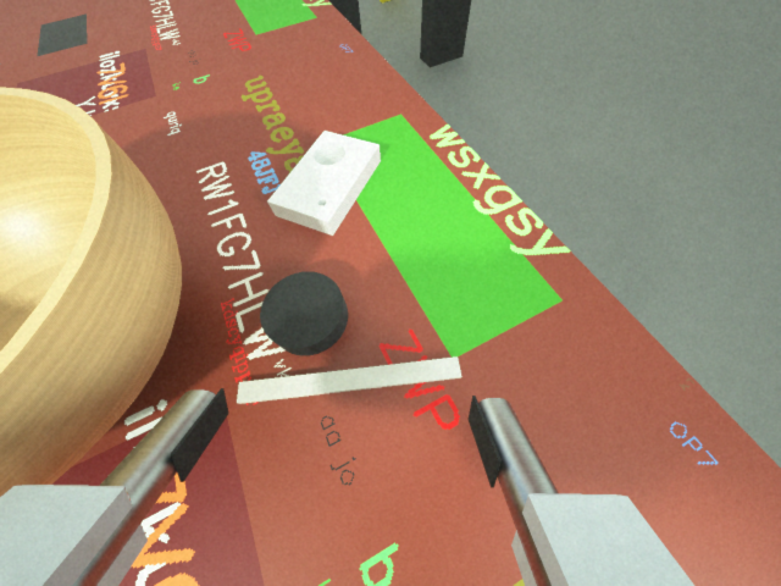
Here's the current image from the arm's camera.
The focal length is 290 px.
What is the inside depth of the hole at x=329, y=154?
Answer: 12 millimeters.
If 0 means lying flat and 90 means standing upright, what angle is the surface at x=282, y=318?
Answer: 0 deg.
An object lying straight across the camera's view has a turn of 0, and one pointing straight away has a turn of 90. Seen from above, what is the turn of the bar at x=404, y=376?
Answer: 6 deg.
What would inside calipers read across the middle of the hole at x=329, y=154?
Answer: 22 millimeters.
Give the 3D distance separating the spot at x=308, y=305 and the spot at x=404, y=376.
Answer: 59 millimeters.
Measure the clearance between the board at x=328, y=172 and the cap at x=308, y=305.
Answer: 35 millimeters.
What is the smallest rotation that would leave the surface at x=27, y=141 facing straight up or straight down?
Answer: 85 deg.
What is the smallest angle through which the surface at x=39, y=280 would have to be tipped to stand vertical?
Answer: 58 deg.
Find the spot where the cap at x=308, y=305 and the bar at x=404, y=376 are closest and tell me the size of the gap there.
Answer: 10 millimeters.
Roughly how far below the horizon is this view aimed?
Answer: 63 deg.
